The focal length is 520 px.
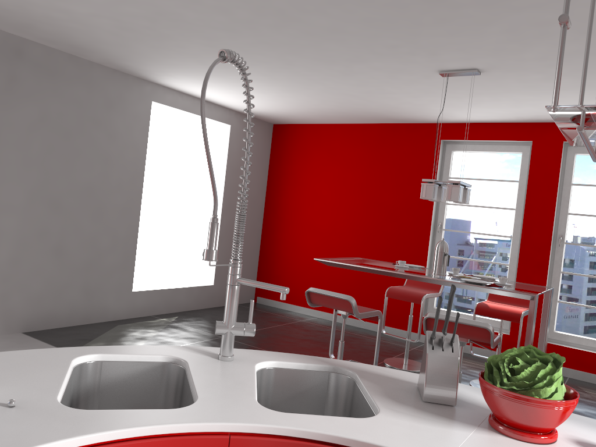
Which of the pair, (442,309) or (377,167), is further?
(377,167)

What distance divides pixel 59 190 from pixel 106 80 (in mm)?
1206

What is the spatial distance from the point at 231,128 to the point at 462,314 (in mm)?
3671

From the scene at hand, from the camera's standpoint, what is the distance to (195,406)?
1.21 meters

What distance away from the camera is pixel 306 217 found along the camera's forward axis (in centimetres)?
708

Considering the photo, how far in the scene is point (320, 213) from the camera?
6.96m

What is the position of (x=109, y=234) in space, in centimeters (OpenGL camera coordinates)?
(-196, -12, -536)

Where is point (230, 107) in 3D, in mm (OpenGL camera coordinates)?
(-859, 1477, -6598)

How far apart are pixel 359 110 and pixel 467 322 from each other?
349 centimetres

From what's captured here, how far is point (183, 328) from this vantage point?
550 centimetres

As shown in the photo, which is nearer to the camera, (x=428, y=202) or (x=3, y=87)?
(x=3, y=87)

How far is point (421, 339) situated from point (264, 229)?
2.70 m

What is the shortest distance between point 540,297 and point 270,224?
3632 mm

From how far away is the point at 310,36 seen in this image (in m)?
3.63

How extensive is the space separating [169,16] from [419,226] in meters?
3.83

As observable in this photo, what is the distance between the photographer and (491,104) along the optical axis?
497 centimetres

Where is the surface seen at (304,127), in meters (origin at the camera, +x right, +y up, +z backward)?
(0.09, 1.34, -7.16)

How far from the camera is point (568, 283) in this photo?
5393mm

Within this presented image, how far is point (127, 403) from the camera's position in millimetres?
1542

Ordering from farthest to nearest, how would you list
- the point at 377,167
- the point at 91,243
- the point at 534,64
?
the point at 377,167
the point at 91,243
the point at 534,64

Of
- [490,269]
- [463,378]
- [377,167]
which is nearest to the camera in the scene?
[463,378]

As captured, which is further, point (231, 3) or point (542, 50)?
point (542, 50)

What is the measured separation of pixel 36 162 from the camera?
465 cm
